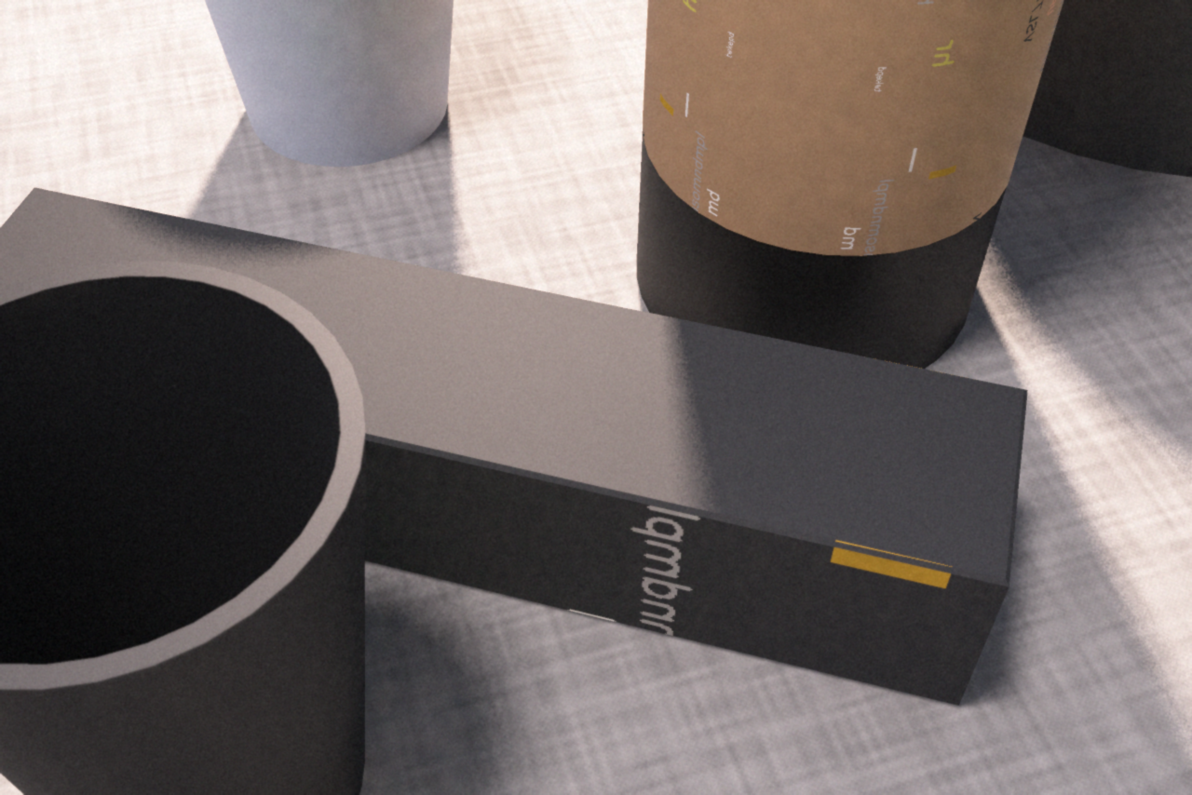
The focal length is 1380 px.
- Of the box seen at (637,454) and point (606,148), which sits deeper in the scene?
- point (606,148)
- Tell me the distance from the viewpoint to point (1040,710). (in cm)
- 24.2 cm
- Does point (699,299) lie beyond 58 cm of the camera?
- nope
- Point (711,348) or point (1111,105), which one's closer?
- point (711,348)
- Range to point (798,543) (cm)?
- 22.0 cm
